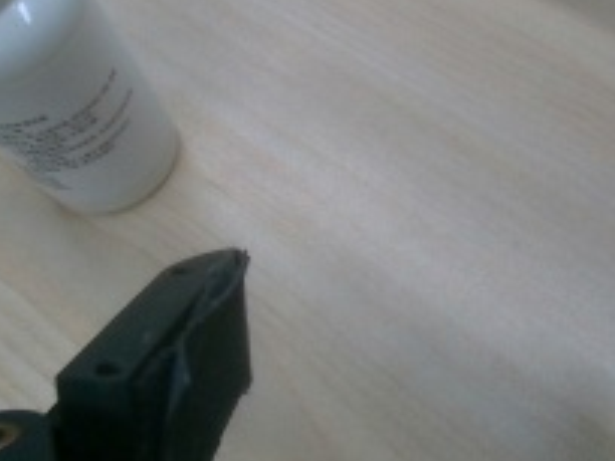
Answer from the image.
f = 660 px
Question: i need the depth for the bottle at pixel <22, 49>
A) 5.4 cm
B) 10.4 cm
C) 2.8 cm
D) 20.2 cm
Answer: B) 10.4 cm

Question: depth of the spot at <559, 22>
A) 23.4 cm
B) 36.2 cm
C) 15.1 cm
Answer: C) 15.1 cm

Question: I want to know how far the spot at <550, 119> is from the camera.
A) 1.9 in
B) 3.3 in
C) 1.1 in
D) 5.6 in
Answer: D) 5.6 in

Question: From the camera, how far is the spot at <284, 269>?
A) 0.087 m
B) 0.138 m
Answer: B) 0.138 m

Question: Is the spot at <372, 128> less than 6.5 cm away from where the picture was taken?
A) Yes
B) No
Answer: B) No

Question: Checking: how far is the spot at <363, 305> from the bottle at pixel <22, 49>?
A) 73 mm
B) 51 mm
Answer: A) 73 mm

